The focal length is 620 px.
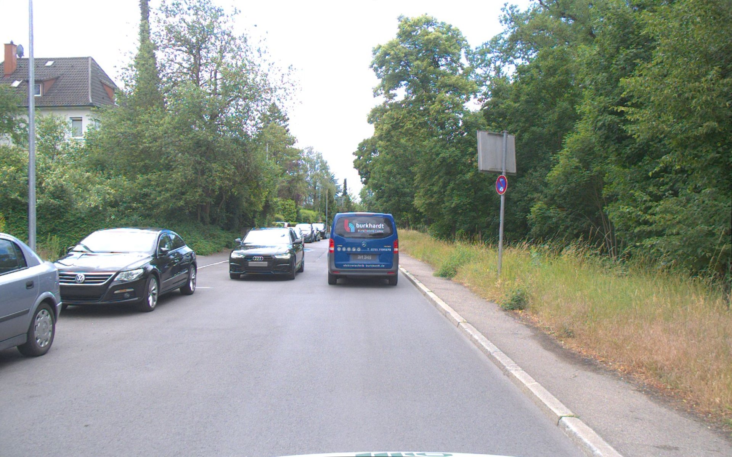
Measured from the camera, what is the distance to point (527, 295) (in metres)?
10.9

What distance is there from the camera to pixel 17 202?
27555 mm

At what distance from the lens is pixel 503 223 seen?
46749 millimetres

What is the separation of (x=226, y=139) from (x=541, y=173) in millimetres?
17208

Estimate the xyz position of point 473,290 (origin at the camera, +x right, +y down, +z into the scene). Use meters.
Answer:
(2.41, 1.49, 14.64)

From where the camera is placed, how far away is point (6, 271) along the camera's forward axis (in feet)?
22.8

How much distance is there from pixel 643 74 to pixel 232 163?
2518 cm

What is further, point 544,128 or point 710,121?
point 544,128

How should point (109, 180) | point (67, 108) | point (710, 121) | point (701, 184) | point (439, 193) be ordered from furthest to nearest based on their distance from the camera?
point (67, 108), point (439, 193), point (109, 180), point (701, 184), point (710, 121)

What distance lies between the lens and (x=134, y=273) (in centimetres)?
1029

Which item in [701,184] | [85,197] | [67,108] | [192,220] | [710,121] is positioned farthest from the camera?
[67,108]

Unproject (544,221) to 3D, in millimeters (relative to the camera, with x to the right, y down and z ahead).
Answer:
(8560, -151, 30473)

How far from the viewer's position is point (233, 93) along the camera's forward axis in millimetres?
30643

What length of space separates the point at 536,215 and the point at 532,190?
6.48 m

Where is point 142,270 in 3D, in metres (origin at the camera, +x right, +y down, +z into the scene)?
(-3.92, 0.75, 10.52)

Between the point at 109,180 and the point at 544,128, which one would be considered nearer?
the point at 109,180

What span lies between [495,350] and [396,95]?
32240mm

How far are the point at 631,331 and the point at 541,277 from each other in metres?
3.87

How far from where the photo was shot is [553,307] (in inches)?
375

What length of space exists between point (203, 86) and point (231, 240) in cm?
836

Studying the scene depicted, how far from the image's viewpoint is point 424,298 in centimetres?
1352

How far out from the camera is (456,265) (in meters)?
18.5

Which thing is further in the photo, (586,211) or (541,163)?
(541,163)
